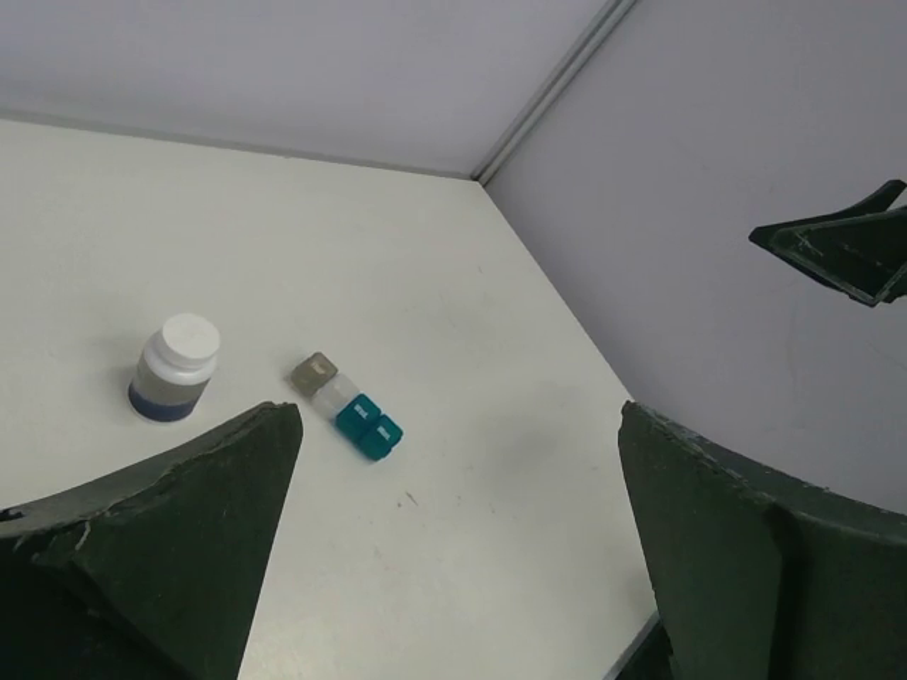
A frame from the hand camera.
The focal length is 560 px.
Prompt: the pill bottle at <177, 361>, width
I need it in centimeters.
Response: 4.7 cm

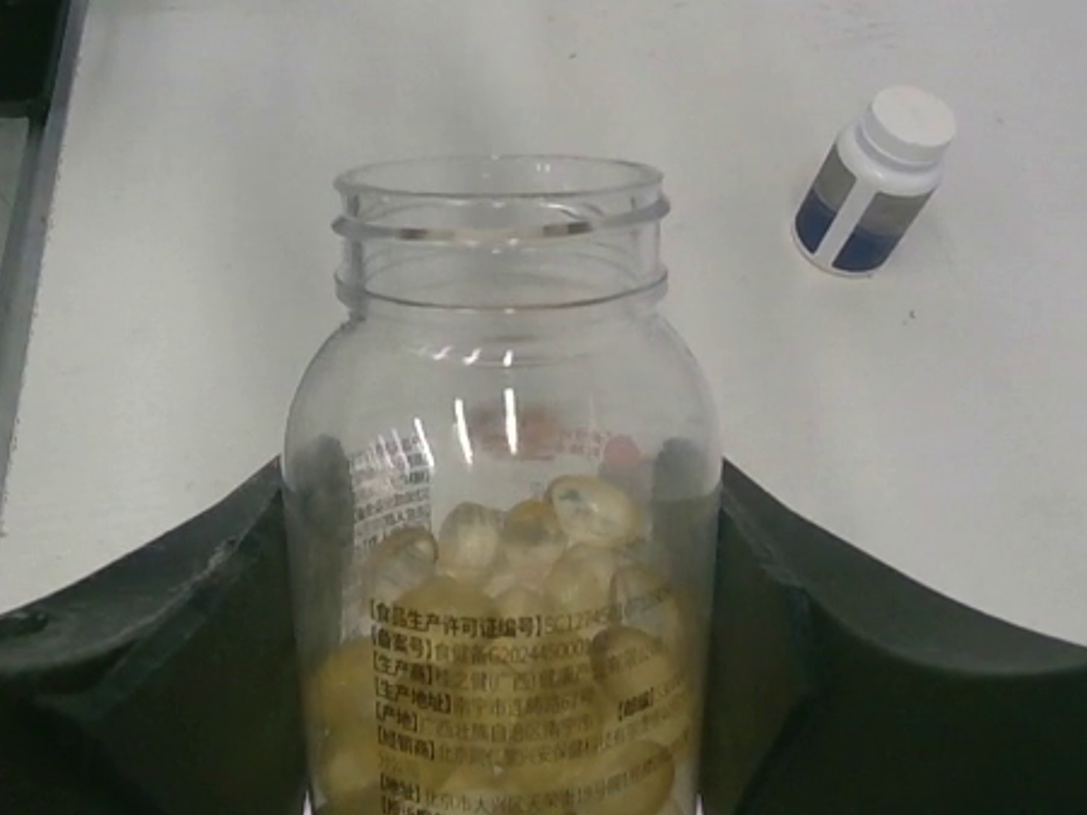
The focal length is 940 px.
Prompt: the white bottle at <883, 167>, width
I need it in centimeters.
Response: 4.8 cm

